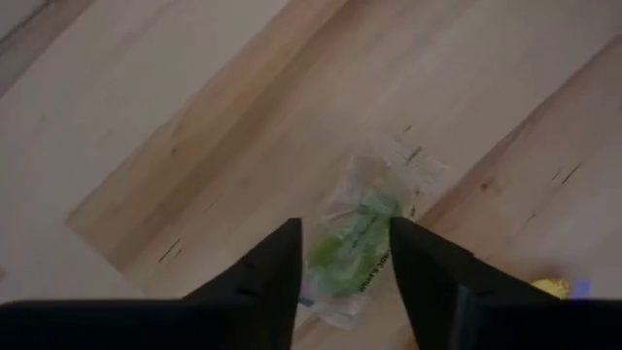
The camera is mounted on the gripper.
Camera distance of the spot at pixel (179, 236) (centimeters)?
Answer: 11.7 centimeters.
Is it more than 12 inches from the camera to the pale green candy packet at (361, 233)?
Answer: No.
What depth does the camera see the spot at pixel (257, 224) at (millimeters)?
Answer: 119 millimeters.
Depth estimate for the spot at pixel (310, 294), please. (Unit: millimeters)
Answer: 125 millimeters.
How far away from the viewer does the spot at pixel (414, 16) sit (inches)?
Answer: 4.6 inches.
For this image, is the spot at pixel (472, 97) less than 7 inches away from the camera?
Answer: Yes.
